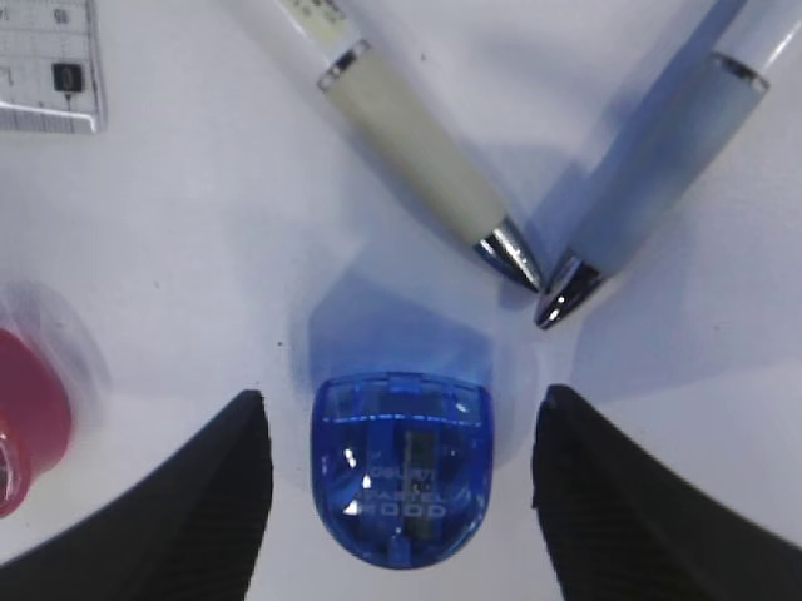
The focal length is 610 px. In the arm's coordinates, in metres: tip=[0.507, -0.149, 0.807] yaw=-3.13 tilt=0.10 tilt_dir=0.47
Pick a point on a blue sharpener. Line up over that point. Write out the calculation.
Blue sharpener: pixel (399, 470)
Where the gripper would land: (397, 405)
Error right in the picture ≈ 0.001 m
Error up in the picture ≈ -0.011 m
Picture right, in the arm's axes = (cos(yaw), sin(yaw)) = (cos(-3.13), sin(-3.13)) = (-1.000, -0.012)
Picture up, in the arm's axes = (-sin(yaw), cos(yaw)) = (0.012, -1.000)
Move = error right × picture right + error up × picture up = 0.001 × (-1.000, -0.012) + (-0.011) × (0.012, -1.000) = (-0.001, 0.011) m
Target = tip + move = (0.507, -0.149) + (-0.001, 0.011) = (0.506, -0.138) m
Distance to move = √((-0.001)² + 0.011²) = 0.011 m
Already lined up (within 0.02 m)? 0.011 < 0.02, so yes
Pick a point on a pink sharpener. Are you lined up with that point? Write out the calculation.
Pink sharpener: pixel (25, 420)
Where the gripper would land: (397, 405)
Error right in the picture ≈ -0.076 m
Error up in the picture ≈ -0.007 m
Picture right, in the arm's axes = (cos(yaw), sin(yaw)) = (cos(-3.13), sin(-3.13)) = (-1.000, -0.012)
Picture up, in the arm's axes = (-sin(yaw), cos(yaw)) = (0.012, -1.000)
Move = error right × picture right + error up × picture up = -0.076 × (-1.000, -0.012) + (-0.007) × (0.012, -1.000) = (0.076, 0.008) m
Target = tip + move = (0.507, -0.149) + (0.076, 0.008) = (0.583, -0.141) m
Distance to move = √(0.076² + 0.008²) = 0.076 m
Lined up (within 0.02 m)? 0.076 ≥ 0.02, so no
